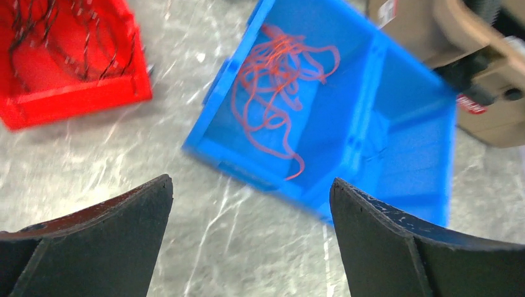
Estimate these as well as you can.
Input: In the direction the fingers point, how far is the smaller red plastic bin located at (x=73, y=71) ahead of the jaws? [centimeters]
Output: 15.6 cm ahead.
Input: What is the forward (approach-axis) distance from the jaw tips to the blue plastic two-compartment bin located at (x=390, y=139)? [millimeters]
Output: It's 216 mm.
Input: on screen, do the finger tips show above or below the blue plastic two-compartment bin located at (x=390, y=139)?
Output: In the shot, the finger tips are below the blue plastic two-compartment bin located at (x=390, y=139).
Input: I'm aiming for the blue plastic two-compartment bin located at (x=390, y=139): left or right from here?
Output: Right, no doubt.
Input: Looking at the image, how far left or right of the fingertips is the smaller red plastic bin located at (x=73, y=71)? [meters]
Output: Looks like 0.192 m left.
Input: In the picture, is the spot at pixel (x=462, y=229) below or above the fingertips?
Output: In the picture, the spot at pixel (x=462, y=229) is below the fingertips.
